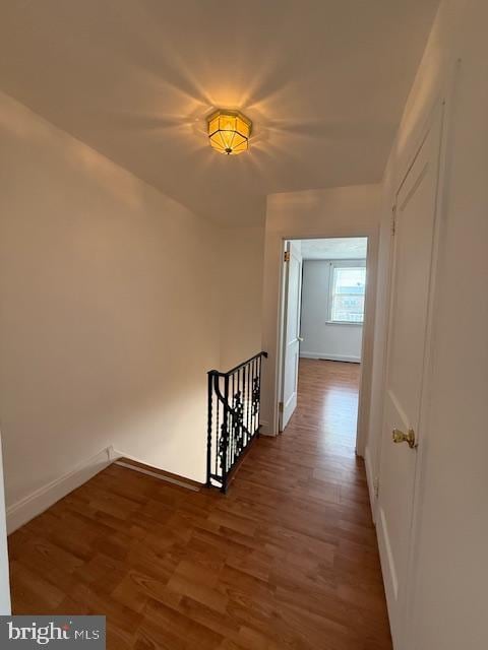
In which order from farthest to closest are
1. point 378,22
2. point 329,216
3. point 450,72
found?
point 329,216
point 378,22
point 450,72

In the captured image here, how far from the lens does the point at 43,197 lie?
1732mm

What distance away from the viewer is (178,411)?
3.34 metres

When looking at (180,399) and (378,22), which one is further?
(180,399)

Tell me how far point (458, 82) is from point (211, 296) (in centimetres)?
337

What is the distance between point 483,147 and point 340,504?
6.94 feet

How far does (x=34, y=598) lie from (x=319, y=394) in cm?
366

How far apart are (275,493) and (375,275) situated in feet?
6.42

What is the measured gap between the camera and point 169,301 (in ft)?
10.0

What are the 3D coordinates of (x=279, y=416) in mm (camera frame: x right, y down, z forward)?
(374, 982, 2889)

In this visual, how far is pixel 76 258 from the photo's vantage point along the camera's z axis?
1971mm

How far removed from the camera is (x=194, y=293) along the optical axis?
353 centimetres

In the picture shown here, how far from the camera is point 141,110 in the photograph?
1.56m

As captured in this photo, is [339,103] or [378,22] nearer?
[378,22]

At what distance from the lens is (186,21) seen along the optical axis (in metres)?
1.08

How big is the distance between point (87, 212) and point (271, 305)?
1.75 m

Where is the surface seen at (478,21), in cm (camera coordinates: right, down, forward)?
(58, -74, 66)

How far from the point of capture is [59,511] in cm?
181

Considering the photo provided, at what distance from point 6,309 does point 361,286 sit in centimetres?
619

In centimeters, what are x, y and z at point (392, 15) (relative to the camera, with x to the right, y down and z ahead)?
(56, -117, 102)

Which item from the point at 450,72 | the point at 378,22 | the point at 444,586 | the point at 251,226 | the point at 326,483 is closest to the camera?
the point at 444,586

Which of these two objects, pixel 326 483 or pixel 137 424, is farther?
pixel 137 424

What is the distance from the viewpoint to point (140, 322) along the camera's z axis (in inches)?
105
